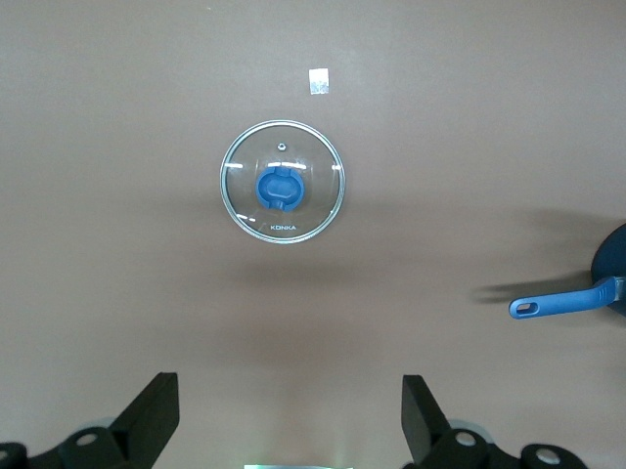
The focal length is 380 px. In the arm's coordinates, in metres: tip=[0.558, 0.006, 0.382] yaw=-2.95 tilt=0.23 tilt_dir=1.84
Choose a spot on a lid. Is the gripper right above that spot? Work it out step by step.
Lid: pixel (284, 178)
Where the gripper would land: (302, 198)
Offset right in the picture ≈ -0.021 m
Offset up in the picture ≈ 0.038 m
Picture right, in the arm's axes = (cos(yaw), sin(yaw)) = (cos(-2.95), sin(-2.95)) = (-0.982, -0.190)
Picture up, in the arm's axes = (-sin(yaw), cos(yaw)) = (0.190, -0.982)
Move = offset right × picture right + offset up × picture up = -0.021 × (-0.982, -0.190) + 0.038 × (0.190, -0.982) = (0.028, -0.033) m
Goal = tip + move = (0.558, 0.006) + (0.028, -0.033) = (0.586, -0.027) m
Length of the move = √(0.028² + (-0.033)²) = 0.043 m
Lined up (within 0.02 m)? 0.043 ≥ 0.02, so no
